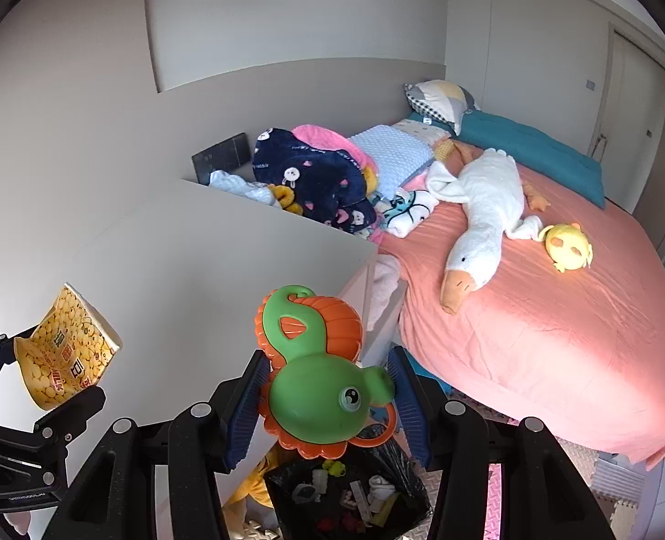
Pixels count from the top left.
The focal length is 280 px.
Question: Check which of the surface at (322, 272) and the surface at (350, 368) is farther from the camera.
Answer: The surface at (322, 272).

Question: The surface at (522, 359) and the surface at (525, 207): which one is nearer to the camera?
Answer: The surface at (522, 359).

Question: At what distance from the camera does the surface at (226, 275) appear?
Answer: 33.4cm.

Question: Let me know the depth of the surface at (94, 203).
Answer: 39.6cm.

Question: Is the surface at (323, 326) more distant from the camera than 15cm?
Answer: No.

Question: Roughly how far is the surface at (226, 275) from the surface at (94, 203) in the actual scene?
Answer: 37.5cm.

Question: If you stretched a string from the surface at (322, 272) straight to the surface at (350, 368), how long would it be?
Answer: 24.2cm.

